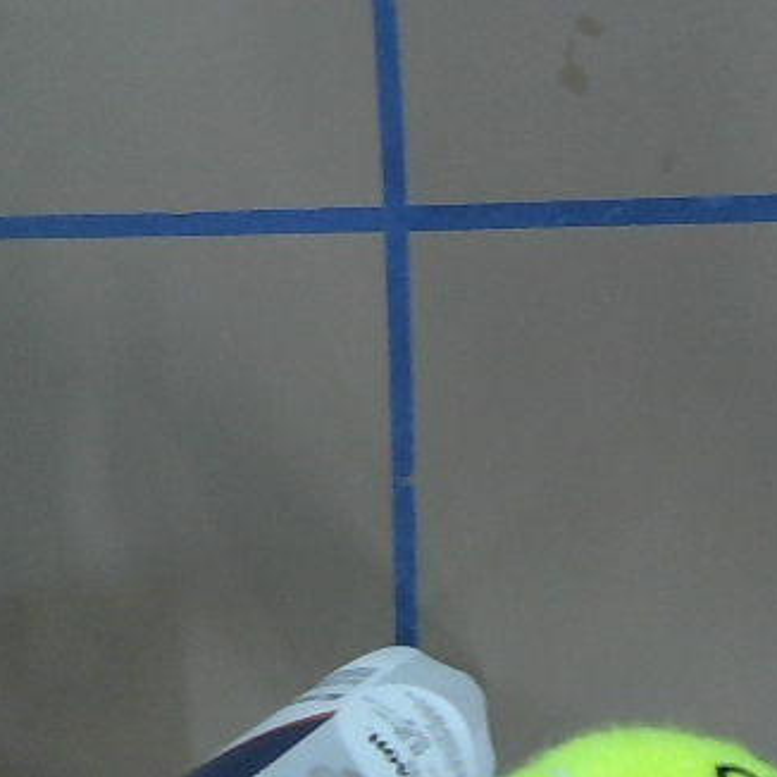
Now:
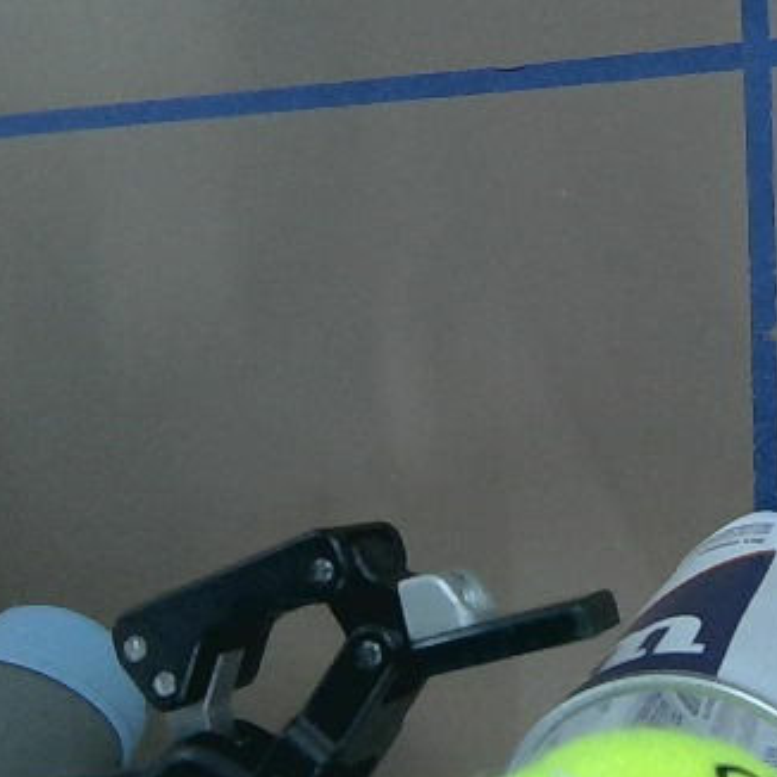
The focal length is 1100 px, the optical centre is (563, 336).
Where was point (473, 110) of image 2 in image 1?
[147, 253]
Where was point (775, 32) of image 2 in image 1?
[412, 198]
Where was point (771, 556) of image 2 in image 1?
[288, 743]
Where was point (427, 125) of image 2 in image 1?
[106, 264]
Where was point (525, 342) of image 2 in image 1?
[194, 472]
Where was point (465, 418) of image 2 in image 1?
[142, 539]
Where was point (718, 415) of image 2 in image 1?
[361, 549]
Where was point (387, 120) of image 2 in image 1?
[70, 256]
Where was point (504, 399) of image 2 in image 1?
[175, 524]
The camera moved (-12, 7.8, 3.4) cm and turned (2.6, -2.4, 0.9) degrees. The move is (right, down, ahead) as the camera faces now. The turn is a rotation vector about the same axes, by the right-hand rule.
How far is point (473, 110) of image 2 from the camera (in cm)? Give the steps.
Match in image 1: (147, 253)
Lens distortion: small
With the camera's turn undone = (147, 253) rotated by (-2.6, 2.4, -0.9) degrees = (199, 310)
Shift in x = 199 - 473 = -274 px
Pixels from centre = 199 - 563 = -364 px
Depth = (focal length * move right - pixels from centre * move ahead) / shift = (1100 * (-12) - (-364) * 3.4) / (-274) = (-13200 - (-1237.6)) / (-274) = -11962.4 / (-274) = 43.7 cm
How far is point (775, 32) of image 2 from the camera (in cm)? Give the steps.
Match in image 1: (412, 198)
Lens distortion: small
With the camera's turn undone = (412, 198) rotated by (-2.6, 2.4, -0.9) degrees = (458, 251)
Shift in x = 458 - 775 = -317 px
Pixels from centre = 458 - 563 = -105 px
Depth = (focal length * move right - pixels from centre * move ahead) / shift = (1100 * (-12) - (-105) * 3.4) / (-317) = (-13200 - (-357)) / (-317) = -12843 / (-317) = 40.5 cm
